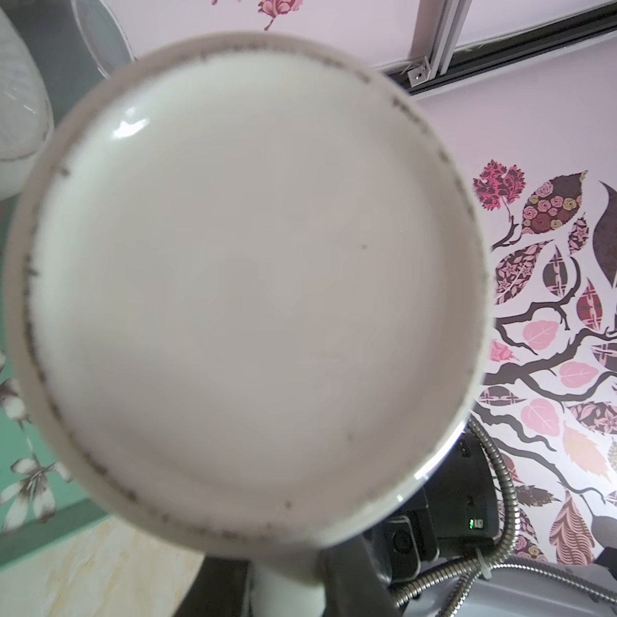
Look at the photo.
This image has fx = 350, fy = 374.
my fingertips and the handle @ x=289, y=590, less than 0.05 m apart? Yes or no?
yes
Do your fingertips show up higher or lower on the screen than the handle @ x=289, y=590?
higher
